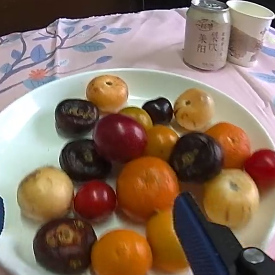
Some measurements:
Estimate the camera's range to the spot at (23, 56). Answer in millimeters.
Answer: Looks like 408 millimeters.
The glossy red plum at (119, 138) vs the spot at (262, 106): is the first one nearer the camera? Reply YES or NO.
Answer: YES
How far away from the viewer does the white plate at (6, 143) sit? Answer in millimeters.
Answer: I'd say 246 millimeters.
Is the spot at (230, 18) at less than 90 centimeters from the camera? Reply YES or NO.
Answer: YES
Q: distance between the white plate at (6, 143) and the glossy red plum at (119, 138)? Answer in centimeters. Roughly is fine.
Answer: Estimated: 11 centimeters.
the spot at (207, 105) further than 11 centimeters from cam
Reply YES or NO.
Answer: YES
